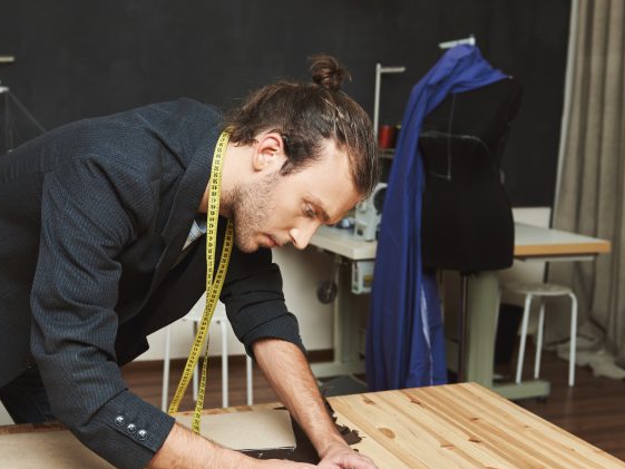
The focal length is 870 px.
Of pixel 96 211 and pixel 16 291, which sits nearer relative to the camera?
pixel 96 211

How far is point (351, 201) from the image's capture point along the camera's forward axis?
1.40 m

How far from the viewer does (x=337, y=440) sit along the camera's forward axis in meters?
1.44

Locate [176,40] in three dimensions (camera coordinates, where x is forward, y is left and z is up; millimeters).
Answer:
(4349, 676, 959)

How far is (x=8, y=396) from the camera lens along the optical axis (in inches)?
70.1

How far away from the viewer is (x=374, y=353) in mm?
3597

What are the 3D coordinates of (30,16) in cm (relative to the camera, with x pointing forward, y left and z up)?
(410, 133, 103)

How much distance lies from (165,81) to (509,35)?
6.48 feet

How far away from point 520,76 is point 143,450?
4.30 metres

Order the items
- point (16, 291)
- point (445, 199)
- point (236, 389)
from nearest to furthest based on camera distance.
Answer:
1. point (16, 291)
2. point (445, 199)
3. point (236, 389)

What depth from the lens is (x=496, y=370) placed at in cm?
471

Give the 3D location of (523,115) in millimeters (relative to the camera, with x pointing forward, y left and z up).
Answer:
(5108, -1197, 676)

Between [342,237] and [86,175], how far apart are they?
266 centimetres

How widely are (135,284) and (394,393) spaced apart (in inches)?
24.3

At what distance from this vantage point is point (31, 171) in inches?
55.8

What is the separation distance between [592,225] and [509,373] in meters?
0.99

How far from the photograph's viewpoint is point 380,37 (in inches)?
186

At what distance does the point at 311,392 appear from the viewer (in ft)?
5.10

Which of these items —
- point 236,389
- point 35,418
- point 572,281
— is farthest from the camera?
point 572,281

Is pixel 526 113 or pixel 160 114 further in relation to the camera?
pixel 526 113

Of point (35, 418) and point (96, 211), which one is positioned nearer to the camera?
point (96, 211)

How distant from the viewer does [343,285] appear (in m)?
4.36

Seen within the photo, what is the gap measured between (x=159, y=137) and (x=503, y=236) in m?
2.31
